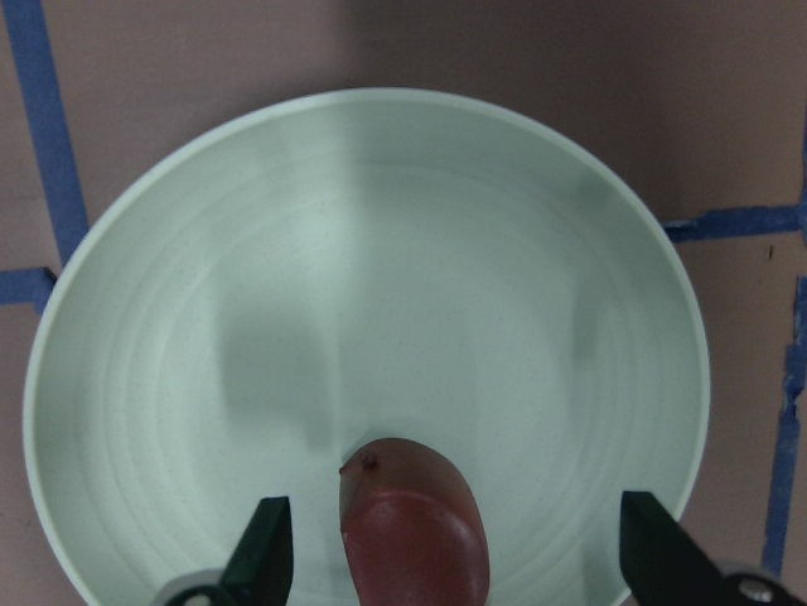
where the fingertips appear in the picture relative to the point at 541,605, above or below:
above
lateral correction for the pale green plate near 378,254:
left
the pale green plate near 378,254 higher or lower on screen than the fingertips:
higher
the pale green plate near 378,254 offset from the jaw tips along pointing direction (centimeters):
2.6
